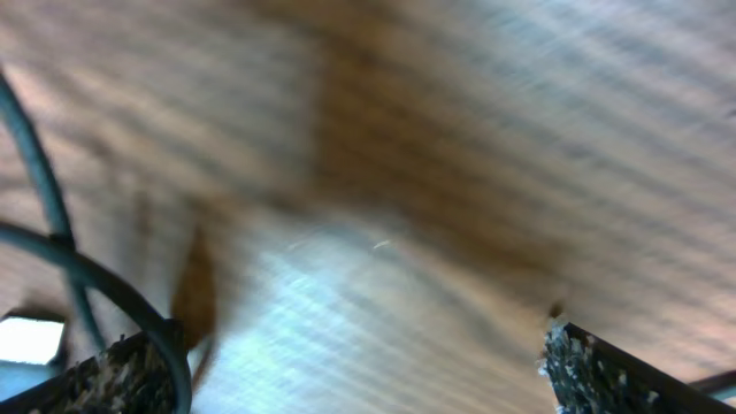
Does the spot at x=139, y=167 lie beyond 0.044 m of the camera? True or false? true
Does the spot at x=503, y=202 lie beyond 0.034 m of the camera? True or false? true
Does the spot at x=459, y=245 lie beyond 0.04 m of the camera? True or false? true
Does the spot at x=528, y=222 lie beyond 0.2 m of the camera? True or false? false
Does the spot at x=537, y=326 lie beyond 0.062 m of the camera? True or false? true
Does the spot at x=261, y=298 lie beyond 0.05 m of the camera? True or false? true
